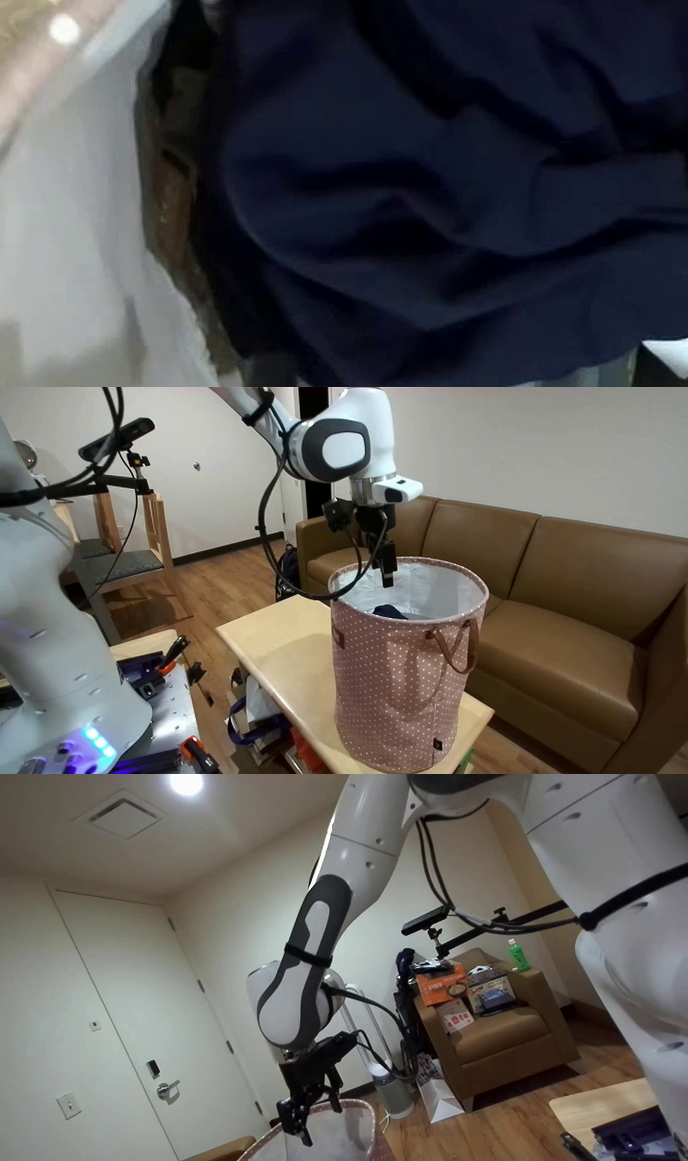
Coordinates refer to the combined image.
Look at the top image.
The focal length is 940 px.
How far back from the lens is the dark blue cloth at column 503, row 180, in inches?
10.6 inches

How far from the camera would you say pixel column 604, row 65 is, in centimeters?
27.2 centimeters

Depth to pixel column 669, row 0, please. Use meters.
0.277 meters

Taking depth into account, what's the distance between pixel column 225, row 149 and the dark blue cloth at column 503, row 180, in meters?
0.095 meters

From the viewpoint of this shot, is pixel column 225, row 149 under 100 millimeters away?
Nope

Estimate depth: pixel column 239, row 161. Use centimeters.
31.0 centimeters

